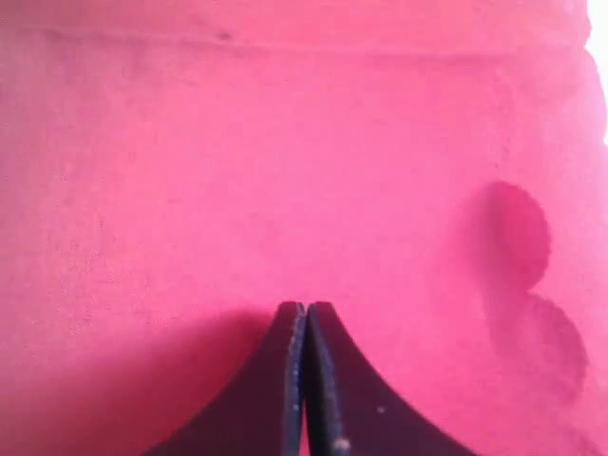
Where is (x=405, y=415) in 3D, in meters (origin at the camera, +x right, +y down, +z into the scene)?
(0.015, 0.031, 0.071)

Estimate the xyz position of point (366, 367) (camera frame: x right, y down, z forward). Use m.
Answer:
(0.012, 0.029, 0.086)

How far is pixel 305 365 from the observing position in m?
0.103

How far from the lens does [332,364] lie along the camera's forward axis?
0.087 metres

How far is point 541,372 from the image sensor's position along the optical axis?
136mm

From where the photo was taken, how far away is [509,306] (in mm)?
141

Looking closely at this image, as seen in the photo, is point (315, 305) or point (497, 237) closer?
point (315, 305)

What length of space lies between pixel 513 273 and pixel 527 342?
20mm

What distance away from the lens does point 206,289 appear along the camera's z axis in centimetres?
12.2

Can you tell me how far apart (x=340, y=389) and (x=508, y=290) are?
8.5 centimetres

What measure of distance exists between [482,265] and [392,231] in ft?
0.099

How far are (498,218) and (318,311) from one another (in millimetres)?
72

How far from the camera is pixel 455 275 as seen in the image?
0.141 meters

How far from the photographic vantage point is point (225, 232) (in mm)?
127

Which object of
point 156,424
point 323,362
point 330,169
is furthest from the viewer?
point 330,169

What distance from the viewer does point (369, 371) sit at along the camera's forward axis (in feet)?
0.279

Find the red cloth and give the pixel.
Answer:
[286,142]

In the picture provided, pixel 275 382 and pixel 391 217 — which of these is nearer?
pixel 275 382
